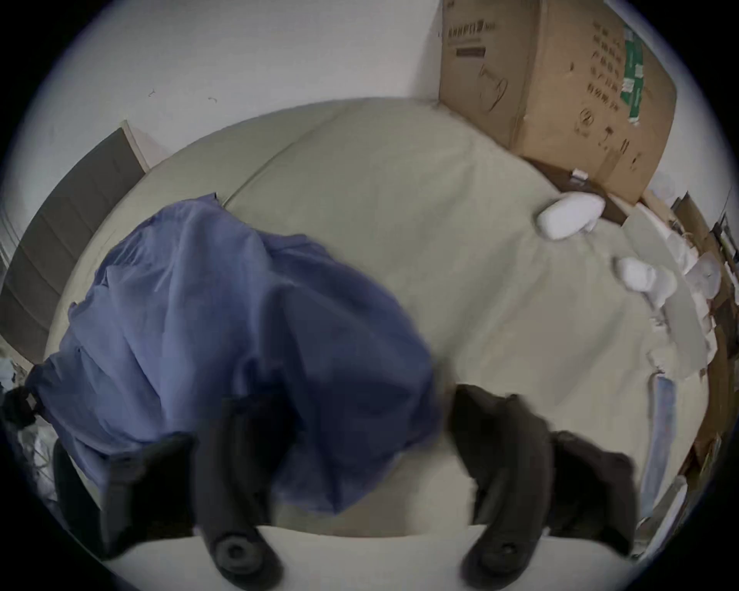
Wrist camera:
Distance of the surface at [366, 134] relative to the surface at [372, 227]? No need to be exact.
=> 26 centimetres
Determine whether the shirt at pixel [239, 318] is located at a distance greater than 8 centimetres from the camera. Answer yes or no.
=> yes
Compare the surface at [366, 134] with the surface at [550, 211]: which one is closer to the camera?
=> the surface at [550, 211]
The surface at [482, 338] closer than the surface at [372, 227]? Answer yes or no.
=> yes
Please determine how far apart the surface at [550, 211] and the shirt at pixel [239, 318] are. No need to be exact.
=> 30 centimetres
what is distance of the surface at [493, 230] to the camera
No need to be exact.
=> 17 centimetres
